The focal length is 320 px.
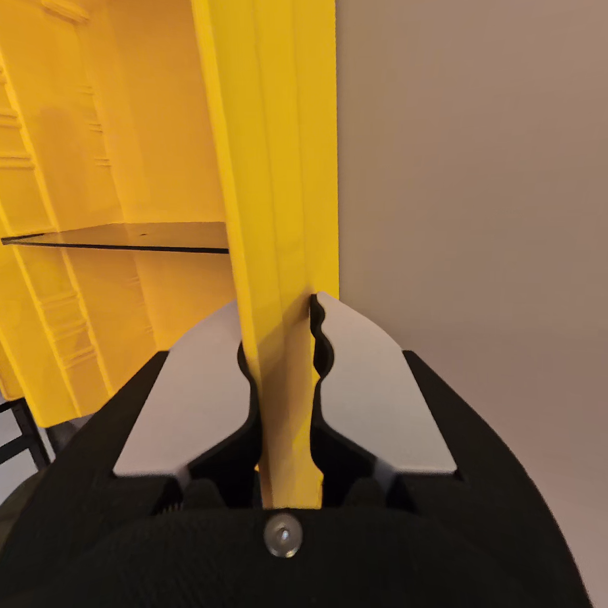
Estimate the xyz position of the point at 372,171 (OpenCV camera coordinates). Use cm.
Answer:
(3.3, -6.3, 15.8)

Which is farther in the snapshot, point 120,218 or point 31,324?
point 120,218

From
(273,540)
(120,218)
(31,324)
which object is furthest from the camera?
(120,218)

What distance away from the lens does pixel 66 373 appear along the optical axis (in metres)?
0.219

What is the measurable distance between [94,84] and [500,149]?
0.803 ft

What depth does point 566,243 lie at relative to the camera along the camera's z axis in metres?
0.133

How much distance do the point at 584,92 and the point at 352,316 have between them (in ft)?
0.366

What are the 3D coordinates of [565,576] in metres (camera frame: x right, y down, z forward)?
(0.040, 0.042, 0.050)

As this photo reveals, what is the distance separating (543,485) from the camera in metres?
0.169

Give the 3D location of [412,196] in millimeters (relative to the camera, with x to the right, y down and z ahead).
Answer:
(50, -50, 153)

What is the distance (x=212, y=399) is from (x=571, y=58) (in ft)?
0.527

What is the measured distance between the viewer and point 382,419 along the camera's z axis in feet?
0.242

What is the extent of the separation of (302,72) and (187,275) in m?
0.151

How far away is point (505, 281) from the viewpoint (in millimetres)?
147

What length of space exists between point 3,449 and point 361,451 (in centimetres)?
223.6

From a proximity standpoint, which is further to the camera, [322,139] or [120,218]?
[120,218]

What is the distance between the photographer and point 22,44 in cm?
18.4

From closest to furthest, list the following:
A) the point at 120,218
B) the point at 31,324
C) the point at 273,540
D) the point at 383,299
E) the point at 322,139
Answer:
the point at 273,540
the point at 322,139
the point at 383,299
the point at 31,324
the point at 120,218

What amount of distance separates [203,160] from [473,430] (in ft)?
0.625

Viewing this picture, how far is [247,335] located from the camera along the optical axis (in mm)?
97

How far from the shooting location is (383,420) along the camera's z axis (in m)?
0.074

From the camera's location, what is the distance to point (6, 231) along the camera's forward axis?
0.620ft

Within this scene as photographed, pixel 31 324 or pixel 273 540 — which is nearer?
pixel 273 540
